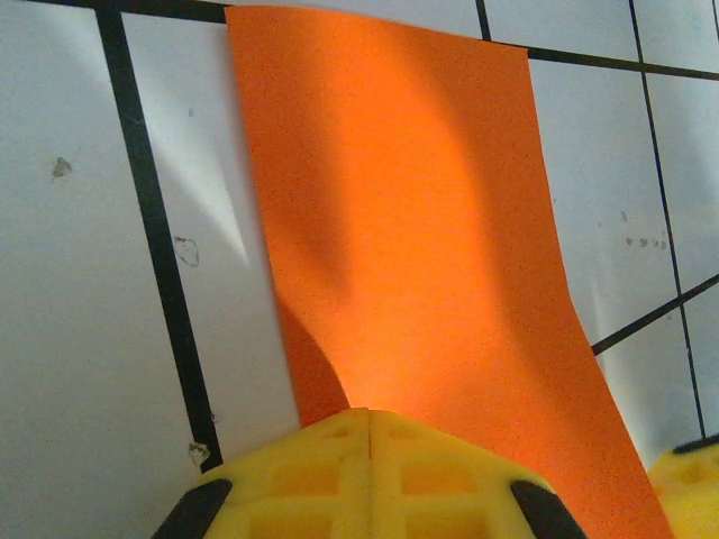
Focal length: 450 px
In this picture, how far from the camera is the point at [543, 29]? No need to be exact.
15cm
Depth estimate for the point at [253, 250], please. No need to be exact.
9cm
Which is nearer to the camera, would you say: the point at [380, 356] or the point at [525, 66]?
the point at [380, 356]
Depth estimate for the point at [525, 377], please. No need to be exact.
13cm
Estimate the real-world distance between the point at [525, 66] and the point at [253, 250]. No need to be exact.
11cm
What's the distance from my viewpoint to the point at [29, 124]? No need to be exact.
7cm
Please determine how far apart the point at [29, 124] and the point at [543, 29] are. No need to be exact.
15cm
